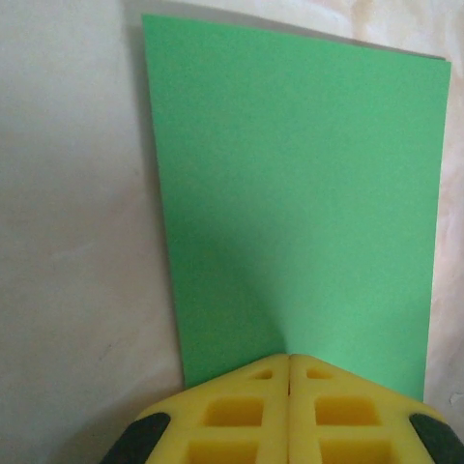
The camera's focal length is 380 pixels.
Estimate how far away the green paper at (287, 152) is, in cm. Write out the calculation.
Physical size: about 7.0 cm
Opposite edges: (270, 353), (297, 36)
Size in pixels = sqrt((297 - 270)^2 + (353 - 36)^2) = 318 px
Depth = focal length * physical size / size in pixels = 380 * 7.0 / 318 = 8.4 cm
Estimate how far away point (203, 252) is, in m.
0.072
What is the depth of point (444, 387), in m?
0.167
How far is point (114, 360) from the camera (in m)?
0.066
